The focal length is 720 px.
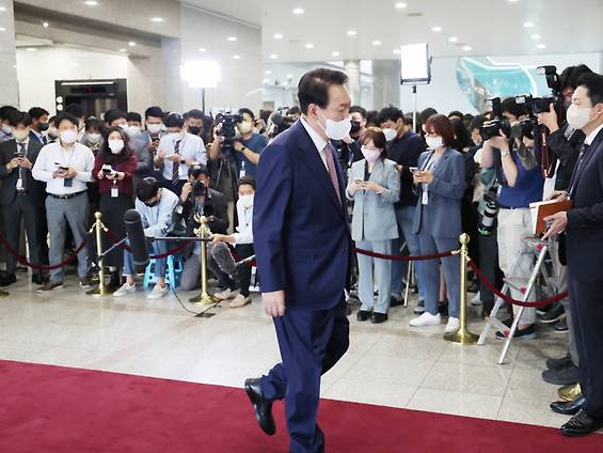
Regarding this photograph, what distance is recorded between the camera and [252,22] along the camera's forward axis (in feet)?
50.9

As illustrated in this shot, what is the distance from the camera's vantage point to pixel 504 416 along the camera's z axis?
3.99 metres

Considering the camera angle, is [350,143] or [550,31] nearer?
[350,143]

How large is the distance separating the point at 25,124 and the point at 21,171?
552 mm

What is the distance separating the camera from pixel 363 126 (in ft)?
25.9

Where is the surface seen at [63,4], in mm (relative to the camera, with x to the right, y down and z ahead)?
(-3438, -3200, 10431)

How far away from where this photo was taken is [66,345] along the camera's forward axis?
18.3ft

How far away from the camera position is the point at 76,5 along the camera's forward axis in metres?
10.7

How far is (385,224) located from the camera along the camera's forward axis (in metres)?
6.00

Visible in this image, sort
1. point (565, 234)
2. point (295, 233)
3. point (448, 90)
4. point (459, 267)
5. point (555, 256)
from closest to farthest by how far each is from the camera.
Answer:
point (295, 233) → point (565, 234) → point (555, 256) → point (459, 267) → point (448, 90)

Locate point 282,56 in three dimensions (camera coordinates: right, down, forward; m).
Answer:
(-0.58, -5.19, 21.88)

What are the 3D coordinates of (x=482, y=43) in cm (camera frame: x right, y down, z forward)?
(489, -493, 1923)

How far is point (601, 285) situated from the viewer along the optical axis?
360cm

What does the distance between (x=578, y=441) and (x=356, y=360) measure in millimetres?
1801

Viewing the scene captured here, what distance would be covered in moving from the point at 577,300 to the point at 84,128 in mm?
6607

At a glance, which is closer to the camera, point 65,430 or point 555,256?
point 65,430

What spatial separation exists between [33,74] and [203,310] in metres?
9.79

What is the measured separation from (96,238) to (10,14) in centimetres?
339

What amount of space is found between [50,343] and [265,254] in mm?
3216

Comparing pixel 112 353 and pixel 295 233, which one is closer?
pixel 295 233

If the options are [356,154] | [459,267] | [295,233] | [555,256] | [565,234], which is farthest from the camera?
[356,154]

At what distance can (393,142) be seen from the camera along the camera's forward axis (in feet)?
22.0

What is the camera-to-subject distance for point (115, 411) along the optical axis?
162 inches
